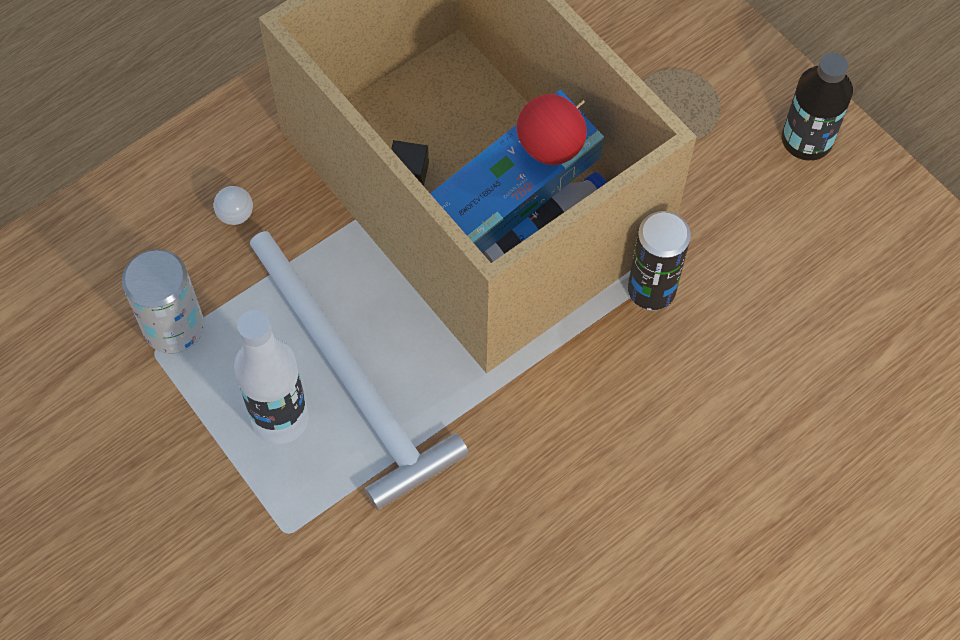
**Quick one: depth of the bottle located at (x=818, y=108)? Report lengths in meters. No need to be exact. Digits only.**
1.8

**Give an estimate of the distance between the hammer located at (x=360, y=387) and the can located at (x=163, y=300). Report lengths in meters. No need to be exact. Digits only.**
0.2

**Of the hammer located at (x=360, y=387) and the surface at (x=28, y=69), which is a longer way from the camera?**
surface at (x=28, y=69)

**Is the ball located at (x=233, y=205) less than 0.8 m away from where the picture was taken?**
nope

**What's the camera depth reading for the can located at (x=163, y=300)? Report lengths in meters. No need to be exact. Digits only.**
1.6

**Is the surface at (x=818, y=309) nearer than 0.8 m to the camera or not?**
nope

**depth from camera for the surface at (x=597, y=112)
Report lengths in meters. No need to be exact. Digits only.**
1.7

